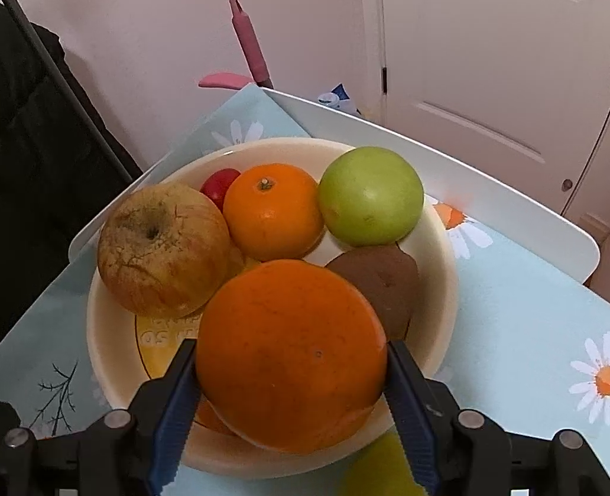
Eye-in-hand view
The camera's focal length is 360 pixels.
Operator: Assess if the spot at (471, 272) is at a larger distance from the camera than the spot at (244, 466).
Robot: Yes
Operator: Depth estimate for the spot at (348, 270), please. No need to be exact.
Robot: 6 inches
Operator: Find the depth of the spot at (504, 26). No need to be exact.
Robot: 29 inches
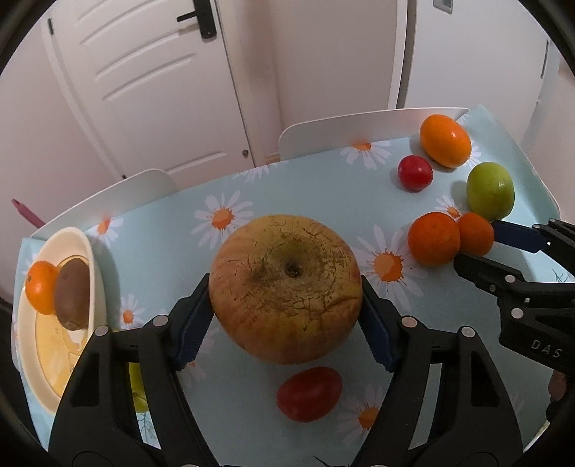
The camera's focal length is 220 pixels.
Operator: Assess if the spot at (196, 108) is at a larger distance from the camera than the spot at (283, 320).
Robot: Yes
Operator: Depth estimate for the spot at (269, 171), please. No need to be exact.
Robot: 8 inches
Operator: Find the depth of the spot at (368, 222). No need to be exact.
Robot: 6 inches
